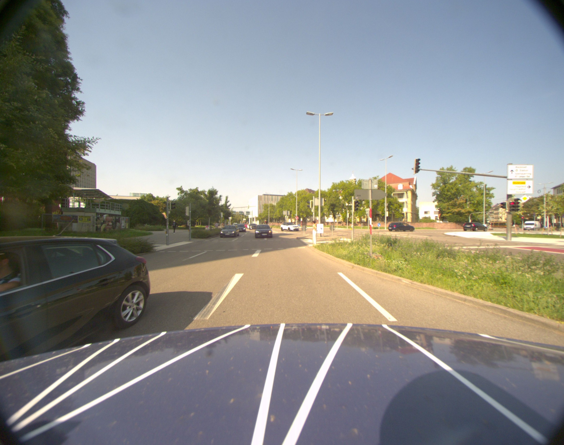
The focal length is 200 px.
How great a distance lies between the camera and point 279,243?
15393mm

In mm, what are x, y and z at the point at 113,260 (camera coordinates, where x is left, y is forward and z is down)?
(2542, 2970, 538)

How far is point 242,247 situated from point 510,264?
12.5 m

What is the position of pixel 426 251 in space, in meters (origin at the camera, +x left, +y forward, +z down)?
(-5.41, 7.47, 0.99)

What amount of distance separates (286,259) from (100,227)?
70.9ft

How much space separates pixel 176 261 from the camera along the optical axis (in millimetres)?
8924

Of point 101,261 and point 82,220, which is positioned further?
point 82,220

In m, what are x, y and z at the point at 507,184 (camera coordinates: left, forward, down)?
(-17.87, 15.75, -3.17)

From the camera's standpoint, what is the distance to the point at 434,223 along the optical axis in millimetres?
65676

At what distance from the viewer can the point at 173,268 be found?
7.79m

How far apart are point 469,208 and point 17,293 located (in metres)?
86.5

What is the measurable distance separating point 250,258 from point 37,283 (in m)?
7.66

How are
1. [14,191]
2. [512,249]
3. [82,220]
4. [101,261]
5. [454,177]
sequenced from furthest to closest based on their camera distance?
[454,177]
[82,220]
[512,249]
[14,191]
[101,261]

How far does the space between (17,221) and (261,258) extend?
97.2 ft

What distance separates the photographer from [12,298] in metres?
2.00

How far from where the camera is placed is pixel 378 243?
9809mm

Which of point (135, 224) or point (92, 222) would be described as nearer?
point (92, 222)

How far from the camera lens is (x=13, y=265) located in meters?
1.98

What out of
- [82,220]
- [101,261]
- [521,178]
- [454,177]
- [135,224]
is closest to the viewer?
[101,261]

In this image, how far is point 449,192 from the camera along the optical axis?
6856cm

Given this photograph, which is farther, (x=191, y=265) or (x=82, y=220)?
(x=82, y=220)

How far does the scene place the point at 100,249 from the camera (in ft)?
10.4

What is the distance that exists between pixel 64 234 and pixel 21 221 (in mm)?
11558
